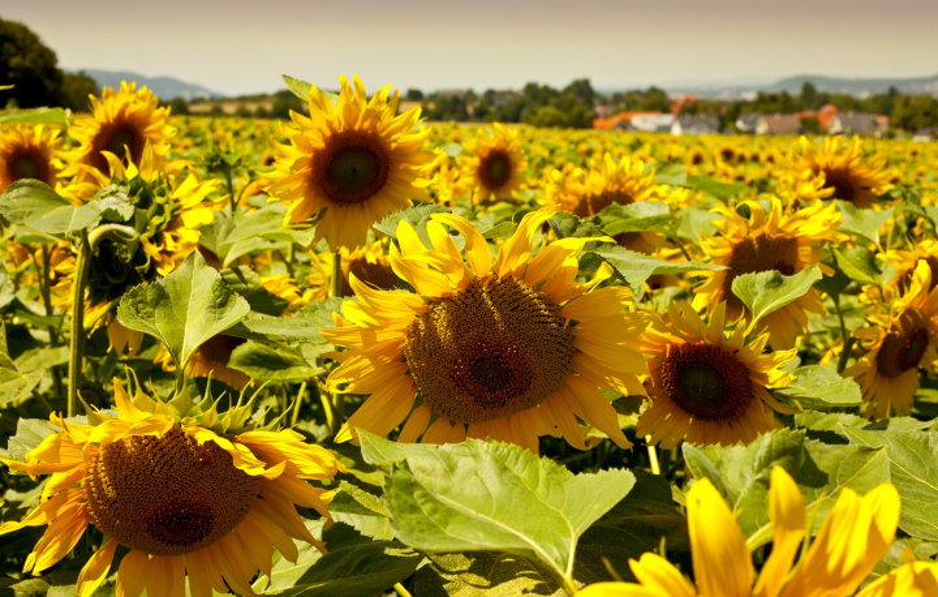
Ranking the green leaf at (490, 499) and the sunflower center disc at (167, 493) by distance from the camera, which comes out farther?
The sunflower center disc
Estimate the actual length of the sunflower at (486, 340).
27.4 cm
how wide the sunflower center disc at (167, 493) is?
14.4 cm
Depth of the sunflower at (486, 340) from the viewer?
80.6 cm
